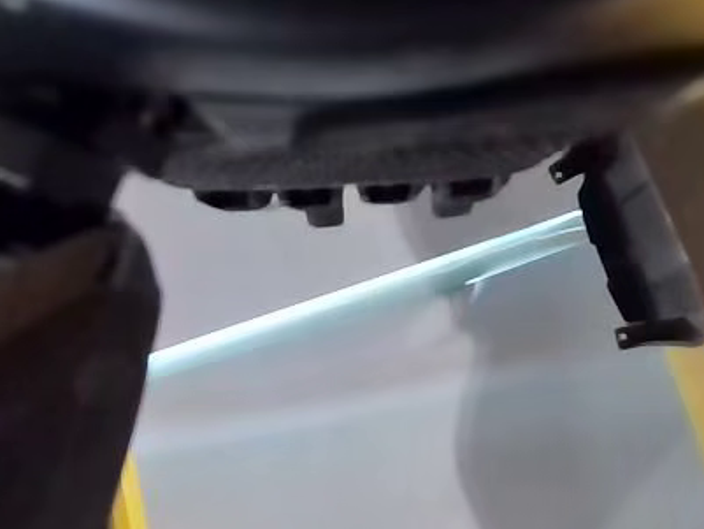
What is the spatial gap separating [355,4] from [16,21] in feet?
0.112

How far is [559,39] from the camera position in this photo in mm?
59

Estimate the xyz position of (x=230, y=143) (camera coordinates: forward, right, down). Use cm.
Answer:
(6.6, -1.5, -1.5)

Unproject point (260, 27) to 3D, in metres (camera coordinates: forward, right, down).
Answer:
(0.054, -0.009, -0.024)

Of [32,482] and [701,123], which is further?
[701,123]

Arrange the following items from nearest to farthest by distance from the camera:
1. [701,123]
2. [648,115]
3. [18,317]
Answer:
1. [18,317]
2. [648,115]
3. [701,123]

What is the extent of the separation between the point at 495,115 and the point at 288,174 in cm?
2.8

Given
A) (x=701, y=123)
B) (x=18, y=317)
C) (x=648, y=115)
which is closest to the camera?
(x=18, y=317)

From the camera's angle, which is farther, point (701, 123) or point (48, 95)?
point (701, 123)

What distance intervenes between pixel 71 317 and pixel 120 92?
0.025 metres

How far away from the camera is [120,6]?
51 millimetres

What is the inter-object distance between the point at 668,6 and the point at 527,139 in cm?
1.8

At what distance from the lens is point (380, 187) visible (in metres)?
0.096

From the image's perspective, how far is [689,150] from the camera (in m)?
0.214

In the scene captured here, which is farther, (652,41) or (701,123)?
(701,123)

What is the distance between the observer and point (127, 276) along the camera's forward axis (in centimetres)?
5.9

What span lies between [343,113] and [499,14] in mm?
18

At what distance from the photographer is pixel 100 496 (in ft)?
0.208

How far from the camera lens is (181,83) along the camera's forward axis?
56 millimetres

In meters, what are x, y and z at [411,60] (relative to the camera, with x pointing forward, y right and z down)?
(0.059, 0.006, -0.021)

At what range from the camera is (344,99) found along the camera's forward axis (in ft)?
0.201

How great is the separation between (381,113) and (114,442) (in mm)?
52

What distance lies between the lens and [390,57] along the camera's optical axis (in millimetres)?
59
